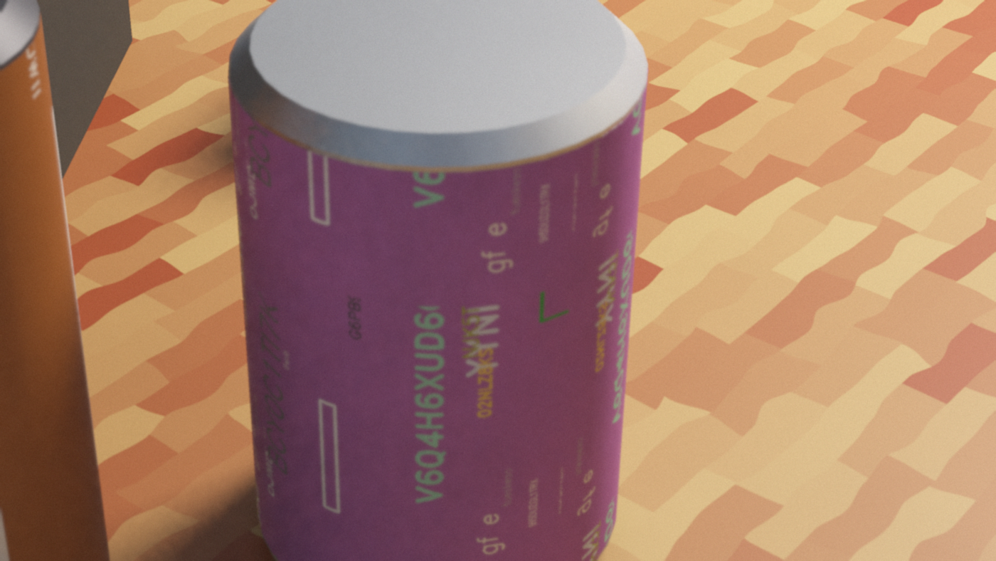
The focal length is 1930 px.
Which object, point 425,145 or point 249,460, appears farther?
point 249,460

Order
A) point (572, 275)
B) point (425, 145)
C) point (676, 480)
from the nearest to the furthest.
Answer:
point (425, 145) → point (572, 275) → point (676, 480)

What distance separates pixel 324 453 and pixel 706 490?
9.6 centimetres

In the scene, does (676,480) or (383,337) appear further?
(676,480)

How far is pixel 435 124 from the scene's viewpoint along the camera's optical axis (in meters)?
0.313

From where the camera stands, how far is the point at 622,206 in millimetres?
337

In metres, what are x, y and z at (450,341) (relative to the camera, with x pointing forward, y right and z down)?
(0.330, -0.008, 0.010)

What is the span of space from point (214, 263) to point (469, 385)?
0.156 meters

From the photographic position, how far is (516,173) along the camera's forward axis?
1.029 ft

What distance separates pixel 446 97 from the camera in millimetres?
321

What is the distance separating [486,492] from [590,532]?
0.033 m

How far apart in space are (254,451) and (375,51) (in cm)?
9.1

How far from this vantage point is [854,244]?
0.488 meters

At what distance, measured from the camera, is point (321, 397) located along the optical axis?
0.344 metres

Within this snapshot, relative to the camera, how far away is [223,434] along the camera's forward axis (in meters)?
0.421

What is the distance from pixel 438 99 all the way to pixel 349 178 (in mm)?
21

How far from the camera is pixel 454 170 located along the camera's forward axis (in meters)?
0.311

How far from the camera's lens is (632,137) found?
33.2cm

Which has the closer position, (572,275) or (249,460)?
(572,275)

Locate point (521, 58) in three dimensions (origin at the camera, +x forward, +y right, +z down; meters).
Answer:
(0.333, 0.004, -0.038)

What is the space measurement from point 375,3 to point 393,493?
0.089m

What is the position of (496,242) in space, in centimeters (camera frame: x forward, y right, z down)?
(32.0, 0.0, -0.6)

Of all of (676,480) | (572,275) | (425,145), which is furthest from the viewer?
(676,480)
